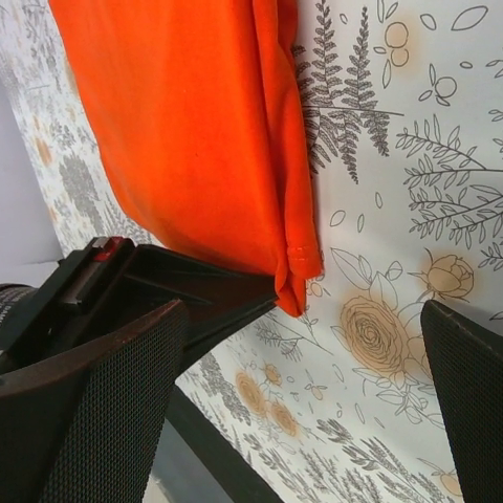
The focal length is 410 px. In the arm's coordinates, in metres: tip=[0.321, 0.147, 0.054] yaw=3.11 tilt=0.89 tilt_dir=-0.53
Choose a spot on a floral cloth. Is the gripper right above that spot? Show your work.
Floral cloth: pixel (473, 128)
Where the gripper would land: (377, 269)
Offset right in the image ≈ 0.031 m
Offset up in the image ≈ 0.063 m
Image right, in the arm's axes = (cos(yaw), sin(yaw)) = (cos(3.11), sin(3.11)) = (-1.000, 0.032)
Image up, in the arm's axes = (-sin(yaw), cos(yaw)) = (-0.032, -1.000)
Move = offset right * image right + offset up * image up = 0.031 * (-1.000, 0.032) + 0.063 * (-0.032, -1.000) = (-0.033, -0.062) m
New position = tip + move = (0.321, 0.147) + (-0.033, -0.062) = (0.288, 0.085) m
Distance to move = sqrt((-0.033)^2 + (-0.062)^2) = 0.070 m
Lined up (within 0.02 m)? 0.070 >= 0.02, so no
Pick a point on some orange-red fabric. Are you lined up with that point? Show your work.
Orange-red fabric: pixel (187, 84)
Where the gripper would land: (377, 269)
Offset right in the image ≈ -0.094 m
Offset up in the image ≈ 0.068 m
Image right, in the arm's axes = (cos(yaw), sin(yaw)) = (cos(3.11), sin(3.11)) = (-1.000, 0.032)
Image up, in the arm's axes = (-sin(yaw), cos(yaw)) = (-0.032, -1.000)
Move = offset right * image right + offset up * image up = -0.094 * (-1.000, 0.032) + 0.068 * (-0.032, -1.000) = (0.092, -0.071) m
New position = tip + move = (0.321, 0.147) + (0.092, -0.071) = (0.413, 0.076) m
Distance to move = sqrt(0.092^2 + (-0.071)^2) = 0.116 m
Lined up (within 0.02 m)? 0.116 >= 0.02, so no
